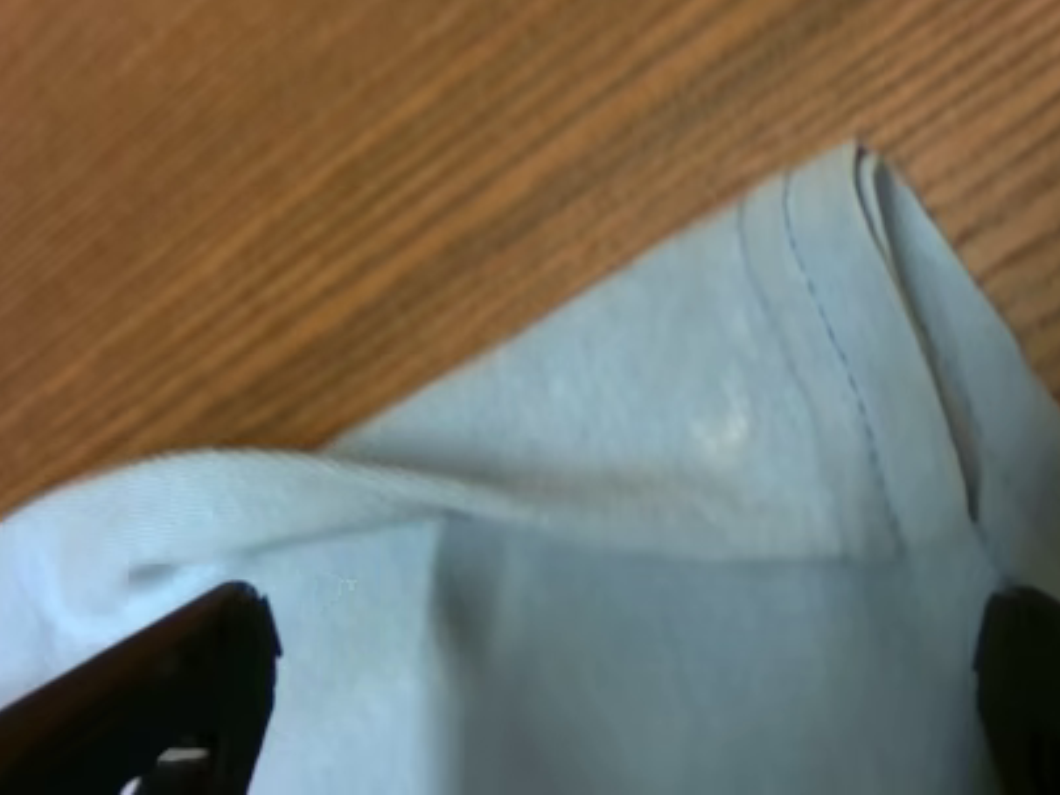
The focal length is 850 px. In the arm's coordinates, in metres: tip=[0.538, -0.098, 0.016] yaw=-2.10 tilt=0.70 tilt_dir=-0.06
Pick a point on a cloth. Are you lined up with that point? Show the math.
Cloth: pixel (628, 573)
Going straight down, the gripper lands at: (679, 606)
Error right in the picture ≈ -0.007 m
Error up in the picture ≈ 0.004 m
Picture right, in the arm's axes = (cos(yaw), sin(yaw)) = (cos(-2.10), sin(-2.10)) = (-0.505, -0.863)
Picture up, in the arm's axes = (-sin(yaw), cos(yaw)) = (0.863, -0.505)
Move = error right · picture right + error up · picture up = -0.007 · (-0.505, -0.863) + 0.004 · (0.863, -0.505) = (0.007, 0.004) m
Target = tip + move = (0.538, -0.098) + (0.007, 0.004) = (0.545, -0.094) m
Distance to move = √(0.007² + 0.004²) = 0.008 m
Lined up (within 0.02 m)? 0.008 < 0.02, so yes
